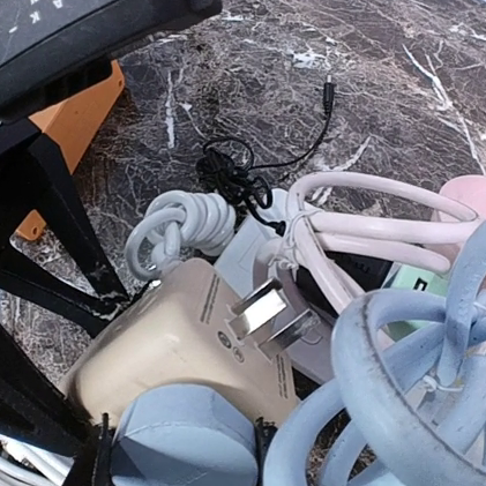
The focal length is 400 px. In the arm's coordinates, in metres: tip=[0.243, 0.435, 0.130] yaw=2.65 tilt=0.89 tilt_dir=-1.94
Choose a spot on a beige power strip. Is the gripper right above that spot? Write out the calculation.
Beige power strip: pixel (191, 333)
Where the gripper would land: (198, 444)
Gap right in the image ≈ 0.000 m
Gap up in the image ≈ 0.027 m
Image right, in the arm's axes = (cos(yaw), sin(yaw)) = (cos(2.65), sin(2.65)) = (-0.882, 0.472)
Image up, in the arm's axes = (-sin(yaw), cos(yaw)) = (-0.472, -0.882)
Move = gap right × image right + gap up × image up = 0.000 × (-0.882, 0.472) + 0.027 × (-0.472, -0.882) = (-0.013, -0.024) m
Target = tip + move = (0.243, 0.435) + (-0.013, -0.024) = (0.230, 0.411) m
Length of the move = √((-0.013)² + (-0.024)²) = 0.027 m
Lined up (within 0.02 m)? 0.027 ≥ 0.02, so no
